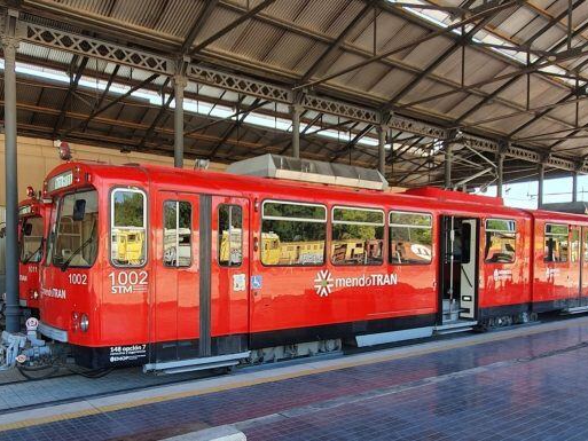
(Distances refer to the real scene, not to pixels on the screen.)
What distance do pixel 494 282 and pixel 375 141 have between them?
55.3 ft

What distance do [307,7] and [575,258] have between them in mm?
9742

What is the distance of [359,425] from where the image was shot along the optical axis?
5133 millimetres

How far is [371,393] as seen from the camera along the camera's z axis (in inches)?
242

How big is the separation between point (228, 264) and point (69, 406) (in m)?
2.51

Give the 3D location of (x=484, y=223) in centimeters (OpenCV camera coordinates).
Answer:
(405, 7, 1075)

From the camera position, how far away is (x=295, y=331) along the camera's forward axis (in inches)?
307

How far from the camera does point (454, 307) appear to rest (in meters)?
10.8

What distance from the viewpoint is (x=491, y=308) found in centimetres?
1091

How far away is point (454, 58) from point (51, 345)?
48.4 feet

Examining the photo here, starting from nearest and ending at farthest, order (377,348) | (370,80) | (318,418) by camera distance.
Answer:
(318,418) → (377,348) → (370,80)

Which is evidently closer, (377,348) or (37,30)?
(377,348)

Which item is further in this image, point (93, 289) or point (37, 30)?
point (37, 30)

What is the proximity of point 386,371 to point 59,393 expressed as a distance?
4.26m

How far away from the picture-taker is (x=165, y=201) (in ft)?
22.0

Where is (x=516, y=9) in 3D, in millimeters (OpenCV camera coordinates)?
(6912, -6557, 15634)

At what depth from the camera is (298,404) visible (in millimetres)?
5765

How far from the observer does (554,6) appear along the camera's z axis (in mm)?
16123

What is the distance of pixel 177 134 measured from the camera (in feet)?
45.4

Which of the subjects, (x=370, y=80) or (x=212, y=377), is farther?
(x=370, y=80)

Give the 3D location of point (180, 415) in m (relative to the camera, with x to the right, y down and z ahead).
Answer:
(-1.17, 2.02, 5.43)

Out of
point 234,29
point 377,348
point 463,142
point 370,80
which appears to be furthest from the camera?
point 463,142

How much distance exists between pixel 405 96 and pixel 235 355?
44.3 feet
